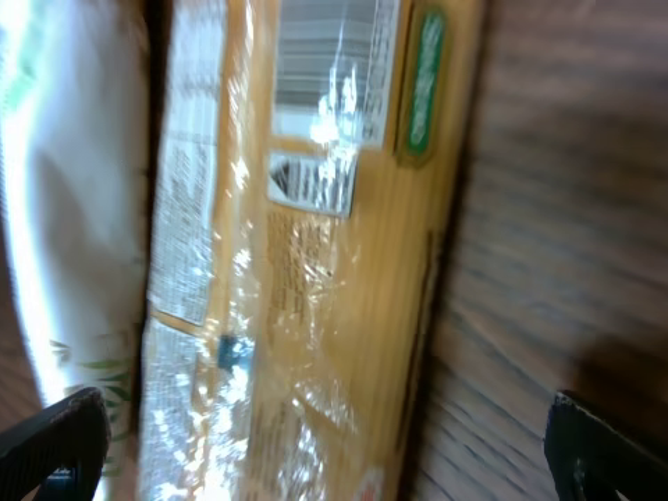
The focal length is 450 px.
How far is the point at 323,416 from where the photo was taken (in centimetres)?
10.8

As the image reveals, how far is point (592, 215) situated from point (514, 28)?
0.05m

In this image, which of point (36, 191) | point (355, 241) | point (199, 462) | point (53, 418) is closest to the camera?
point (53, 418)

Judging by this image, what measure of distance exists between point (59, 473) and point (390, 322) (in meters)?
0.07

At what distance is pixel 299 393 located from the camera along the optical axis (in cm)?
11.0

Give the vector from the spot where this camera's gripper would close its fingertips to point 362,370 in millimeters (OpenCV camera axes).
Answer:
(9, -7, 10)

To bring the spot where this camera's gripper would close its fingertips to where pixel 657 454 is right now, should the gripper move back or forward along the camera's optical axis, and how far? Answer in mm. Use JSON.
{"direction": "back", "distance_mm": 28}

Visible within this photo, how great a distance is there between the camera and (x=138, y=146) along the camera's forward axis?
0.544 ft

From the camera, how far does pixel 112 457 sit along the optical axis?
0.523 ft

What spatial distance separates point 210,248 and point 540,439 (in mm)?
94

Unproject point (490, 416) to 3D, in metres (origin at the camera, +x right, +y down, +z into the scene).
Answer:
(0.040, 0.043, 0.116)

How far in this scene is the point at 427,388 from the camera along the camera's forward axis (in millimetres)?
125

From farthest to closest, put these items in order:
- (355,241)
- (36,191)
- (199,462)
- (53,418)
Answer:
(36,191) > (199,462) > (355,241) > (53,418)

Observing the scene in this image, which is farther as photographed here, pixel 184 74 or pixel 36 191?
pixel 36 191

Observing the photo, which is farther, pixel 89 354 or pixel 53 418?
pixel 89 354

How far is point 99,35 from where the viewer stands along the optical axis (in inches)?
5.76

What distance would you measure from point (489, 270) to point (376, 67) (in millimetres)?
57

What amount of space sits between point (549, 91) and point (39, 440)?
123 millimetres

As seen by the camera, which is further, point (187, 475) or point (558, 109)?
point (187, 475)

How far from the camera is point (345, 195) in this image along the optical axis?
3.81 inches

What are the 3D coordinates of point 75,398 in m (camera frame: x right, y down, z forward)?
(-0.049, 0.028, 0.085)

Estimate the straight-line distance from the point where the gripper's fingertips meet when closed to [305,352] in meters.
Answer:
0.02

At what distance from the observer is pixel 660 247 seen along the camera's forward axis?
0.10 m

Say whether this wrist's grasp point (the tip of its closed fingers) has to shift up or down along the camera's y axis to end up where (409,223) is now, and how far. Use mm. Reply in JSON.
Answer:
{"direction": "up", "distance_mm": 40}

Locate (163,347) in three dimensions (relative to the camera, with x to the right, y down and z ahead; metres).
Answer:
(-0.049, 0.028, 0.129)

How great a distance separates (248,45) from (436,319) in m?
0.08

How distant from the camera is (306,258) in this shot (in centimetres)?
10.2
